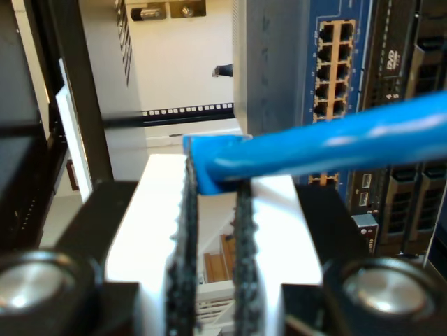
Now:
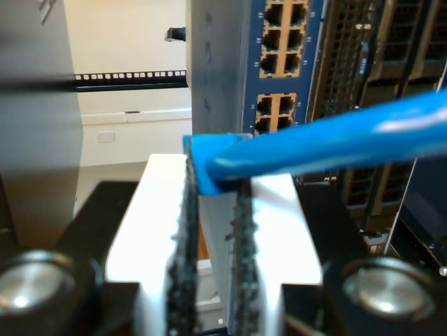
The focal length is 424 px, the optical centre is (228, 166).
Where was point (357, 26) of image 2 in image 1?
[387, 96]
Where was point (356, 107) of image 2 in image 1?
hidden
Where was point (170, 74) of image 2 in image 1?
[218, 107]
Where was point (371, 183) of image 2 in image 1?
[407, 214]
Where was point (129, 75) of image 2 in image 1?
[182, 110]
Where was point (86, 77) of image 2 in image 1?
[145, 113]
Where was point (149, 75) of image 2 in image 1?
[200, 109]
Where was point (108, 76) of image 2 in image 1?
[164, 112]
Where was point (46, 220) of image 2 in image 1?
hidden
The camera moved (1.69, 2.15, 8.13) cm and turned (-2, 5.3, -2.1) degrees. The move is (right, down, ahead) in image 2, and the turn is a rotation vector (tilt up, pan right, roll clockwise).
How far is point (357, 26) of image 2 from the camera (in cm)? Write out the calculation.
Same point in image 1: (387, 96)
Lens distortion: small
Without the rotation = (387, 96) rotated by (2, -5.3, 2.1) degrees = (347, 88)
Disparity in y = 88 − 26 = 62 px
Pixels from centre = 88 − 166 = -78 px
Depth = (focal length × move down − pixels from centre × move ahead) ÷ disparity = (424 × 2.15 − (-78) × 8.13) ÷ 62 = (911.6 − (-634.14)) ÷ 62 = 1545.74 ÷ 62 = 24.9 cm
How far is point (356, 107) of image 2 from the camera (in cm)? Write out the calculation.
Same point in image 1: hidden, so can't triangulate
Depth by eye ≈ 27.9 cm
